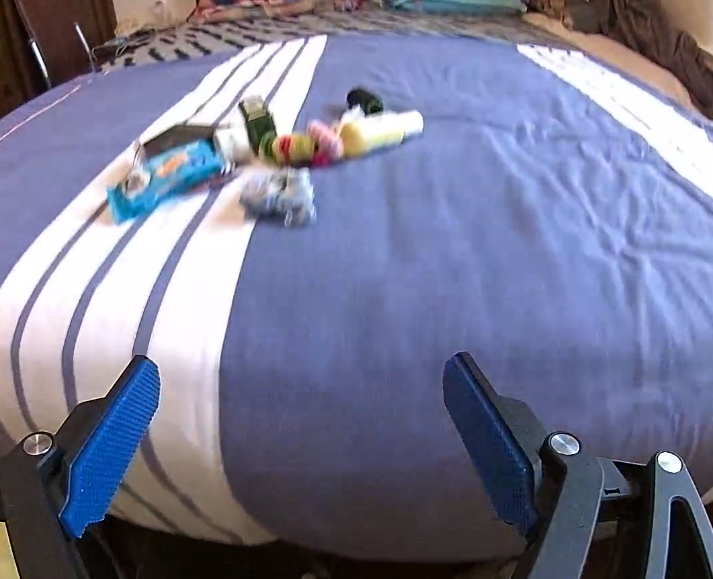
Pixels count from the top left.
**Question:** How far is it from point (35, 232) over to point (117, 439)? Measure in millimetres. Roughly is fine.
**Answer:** 313

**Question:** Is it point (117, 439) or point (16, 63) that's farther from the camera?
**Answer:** point (16, 63)

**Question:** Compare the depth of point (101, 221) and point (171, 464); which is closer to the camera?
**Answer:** point (171, 464)

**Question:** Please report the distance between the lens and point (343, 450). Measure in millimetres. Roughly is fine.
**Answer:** 193

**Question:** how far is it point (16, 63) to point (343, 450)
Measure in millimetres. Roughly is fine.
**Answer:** 1890

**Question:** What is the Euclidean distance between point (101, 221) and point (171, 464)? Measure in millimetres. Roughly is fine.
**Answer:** 205

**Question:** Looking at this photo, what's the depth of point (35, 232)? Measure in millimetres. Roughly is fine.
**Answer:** 282

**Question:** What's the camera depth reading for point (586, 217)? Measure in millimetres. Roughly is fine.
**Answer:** 275

